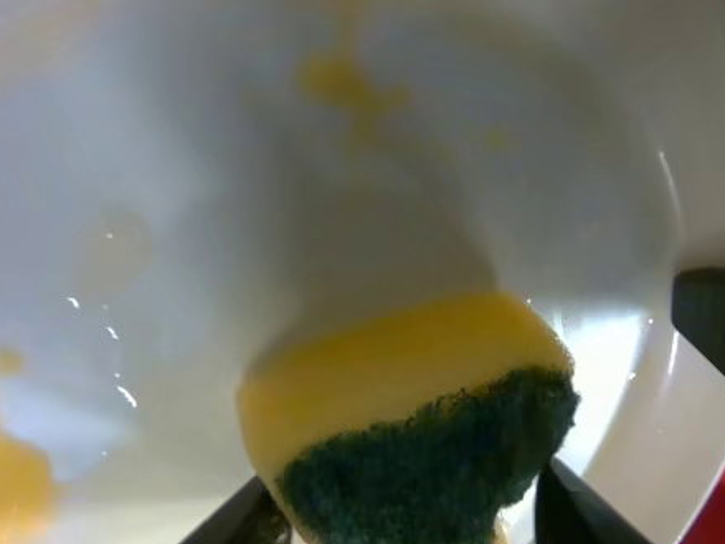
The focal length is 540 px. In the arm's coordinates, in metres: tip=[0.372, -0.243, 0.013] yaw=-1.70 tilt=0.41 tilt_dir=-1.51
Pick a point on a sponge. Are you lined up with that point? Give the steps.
Sponge: pixel (416, 440)
Going straight down, the gripper lands at: (413, 488)
Offset right in the picture ≈ -0.006 m
Offset up in the picture ≈ 0.021 m
Picture right, in the arm's axes = (cos(yaw), sin(yaw)) = (cos(-1.70), sin(-1.70)) = (-0.129, -0.992)
Picture up, in the arm's axes = (-sin(yaw), cos(yaw)) = (0.992, -0.129)
Move = offset right × picture right + offset up × picture up = -0.006 × (-0.129, -0.992) + 0.021 × (0.992, -0.129) = (0.022, 0.003) m
New position = tip + move = (0.372, -0.243) + (0.022, 0.003) = (0.394, -0.240) m
Distance to move = √(0.022² + 0.003²) = 0.022 m
Lined up (within 0.02 m)? 0.022 ≥ 0.02, so no
